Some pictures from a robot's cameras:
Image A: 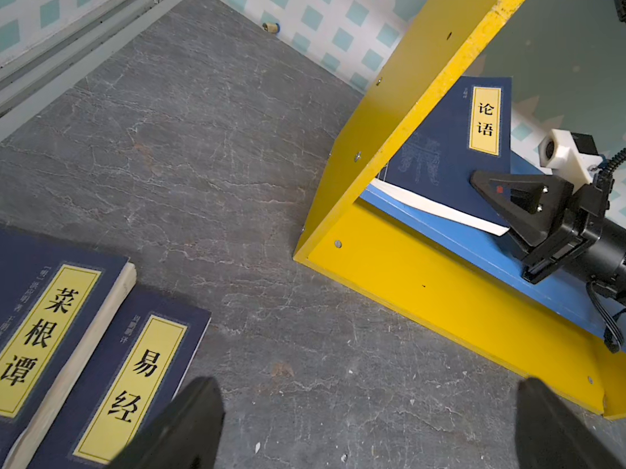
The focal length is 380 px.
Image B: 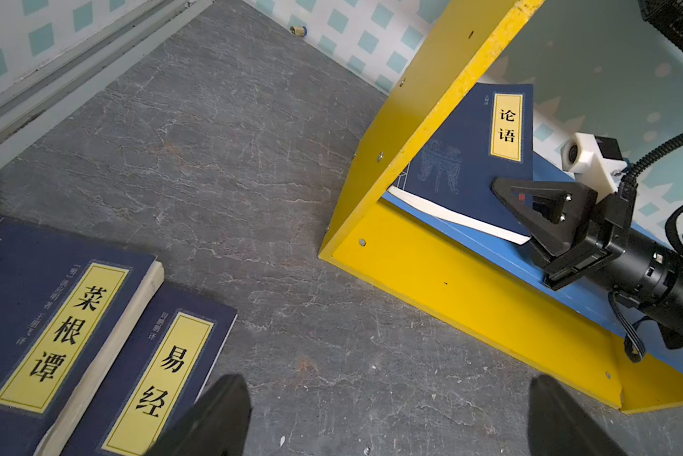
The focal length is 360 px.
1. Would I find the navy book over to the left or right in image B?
Right.
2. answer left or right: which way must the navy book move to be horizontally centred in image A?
Left.
